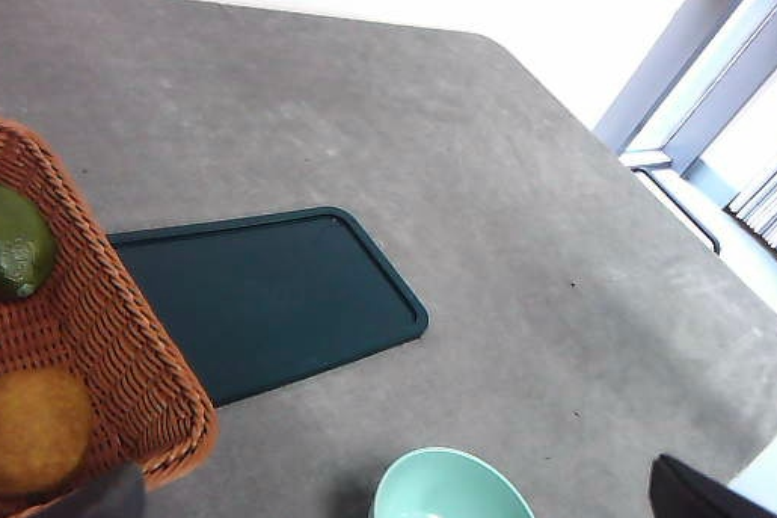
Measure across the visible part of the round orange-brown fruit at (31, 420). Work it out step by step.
Real span: about 6.4 cm
Opposite edges: (31, 370), (31, 494)
Apparent span = 494 - 370 = 124 px
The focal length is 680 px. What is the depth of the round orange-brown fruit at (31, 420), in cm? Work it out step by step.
Depth = focal length * real span / apparent span = 680 * 6.4 / 124 = 35.1 cm
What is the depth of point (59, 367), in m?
0.430
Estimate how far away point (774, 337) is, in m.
0.934
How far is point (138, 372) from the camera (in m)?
0.411
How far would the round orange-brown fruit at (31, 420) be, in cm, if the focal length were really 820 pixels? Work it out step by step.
Depth = focal length * real span / apparent span = 820 * 6.4 / 124 = 42.3 cm
